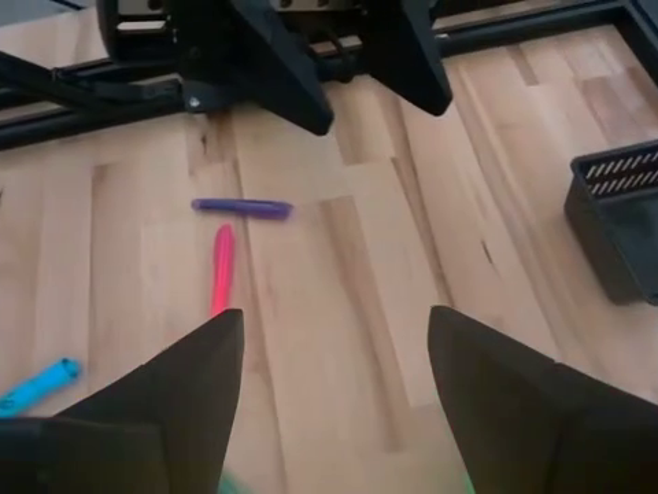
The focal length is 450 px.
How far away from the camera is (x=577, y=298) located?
13.57 inches

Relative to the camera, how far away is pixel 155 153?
1.348ft

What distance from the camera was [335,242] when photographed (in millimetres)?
368

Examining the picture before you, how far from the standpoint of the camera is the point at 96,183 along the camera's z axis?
1.307ft

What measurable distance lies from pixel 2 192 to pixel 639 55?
0.62 meters

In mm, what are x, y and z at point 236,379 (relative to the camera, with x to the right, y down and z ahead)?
(-20, 29, 94)

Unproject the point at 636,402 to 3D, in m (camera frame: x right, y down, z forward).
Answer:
(0.044, 0.022, 0.066)

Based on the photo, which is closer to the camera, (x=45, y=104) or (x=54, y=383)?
(x=54, y=383)

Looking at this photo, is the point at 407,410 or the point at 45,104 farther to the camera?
the point at 45,104

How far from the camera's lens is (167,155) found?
1.341ft

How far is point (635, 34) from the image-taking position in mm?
442

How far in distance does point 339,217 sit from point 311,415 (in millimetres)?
159

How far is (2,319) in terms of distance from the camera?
34.5 cm

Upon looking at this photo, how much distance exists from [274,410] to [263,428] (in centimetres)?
1.4

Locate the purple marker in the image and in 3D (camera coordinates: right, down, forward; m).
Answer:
(241, 207), at (-0.075, -0.033, 0.377)

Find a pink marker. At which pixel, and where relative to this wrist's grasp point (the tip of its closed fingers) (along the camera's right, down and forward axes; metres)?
(221, 269), offset (-0.090, -0.001, 0.246)

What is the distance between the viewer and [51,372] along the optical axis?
1.019 feet

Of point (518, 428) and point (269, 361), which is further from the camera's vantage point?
point (269, 361)

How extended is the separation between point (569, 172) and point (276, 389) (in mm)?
303
